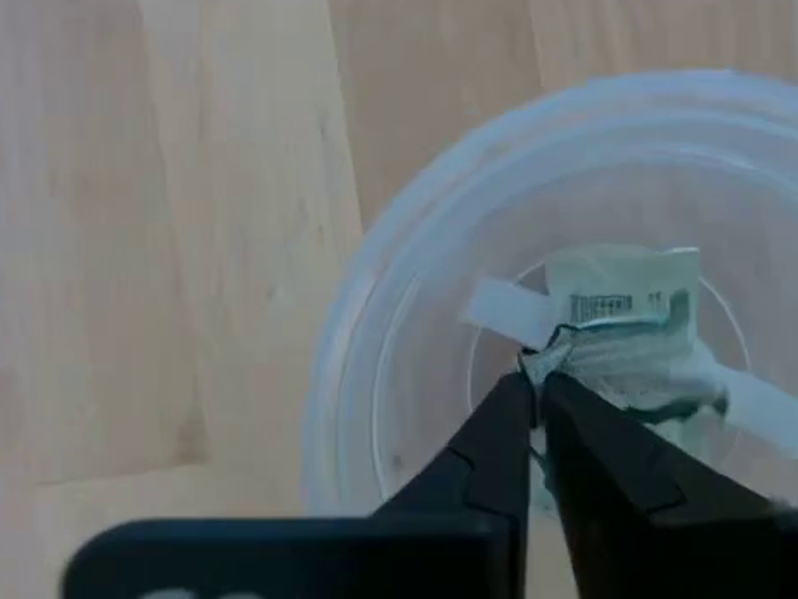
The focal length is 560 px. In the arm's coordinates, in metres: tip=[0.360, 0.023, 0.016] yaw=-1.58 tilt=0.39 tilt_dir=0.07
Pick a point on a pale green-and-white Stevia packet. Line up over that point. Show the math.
Pale green-and-white Stevia packet: pixel (624, 310)
Spot straight below the gripper: (527, 378)
Offset right in the image ≈ 0.018 m
Offset up in the image ≈ 0.016 m
Image right, in the arm's axes = (cos(yaw), sin(yaw)) = (cos(-1.58), sin(-1.58)) = (-0.009, -1.000)
Image up, in the arm's axes = (-sin(yaw), cos(yaw)) = (1.000, -0.009)
Move = offset right × image right + offset up × image up = 0.018 × (-0.009, -1.000) + 0.016 × (1.000, -0.009) = (0.016, -0.018) m
Target = tip + move = (0.360, 0.023) + (0.016, -0.018) = (0.376, 0.005) m
Length of the move = √(0.016² + (-0.018)²) = 0.024 m
Already lined up (within 0.02 m)? 0.024 ≥ 0.02, so no
